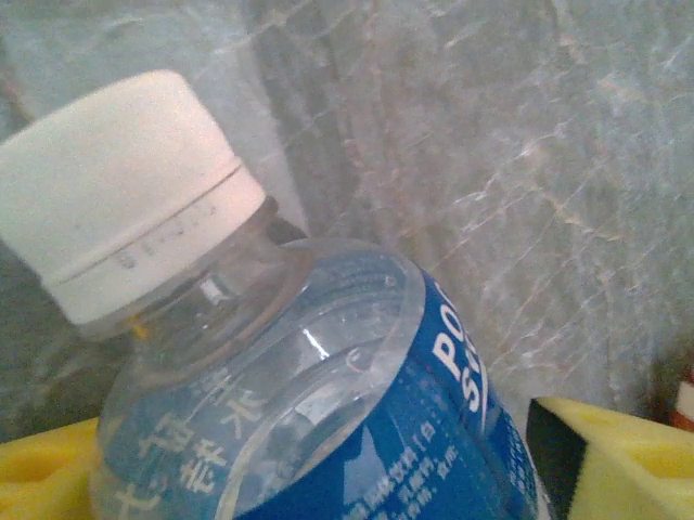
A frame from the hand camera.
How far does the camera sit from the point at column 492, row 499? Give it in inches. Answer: 2.5 in
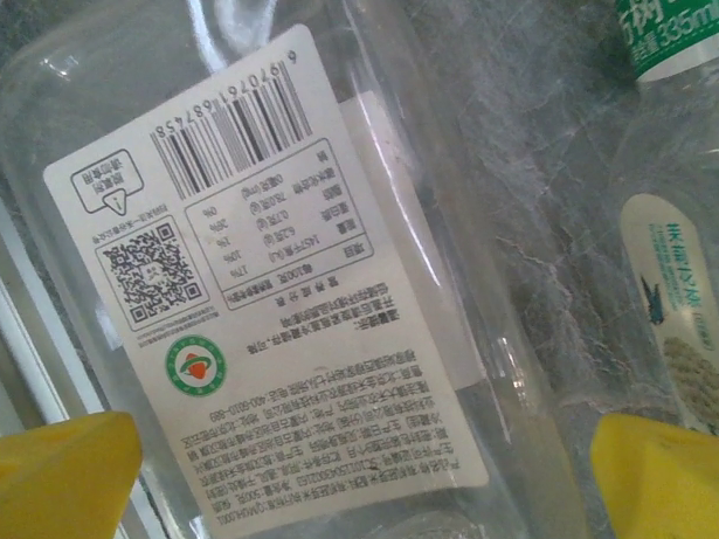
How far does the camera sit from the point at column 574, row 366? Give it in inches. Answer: 5.3 in
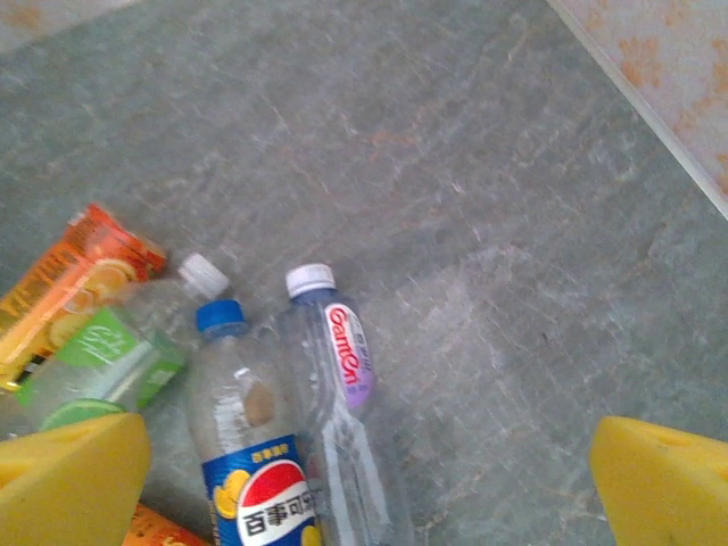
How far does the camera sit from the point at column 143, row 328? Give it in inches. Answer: 11.1 in
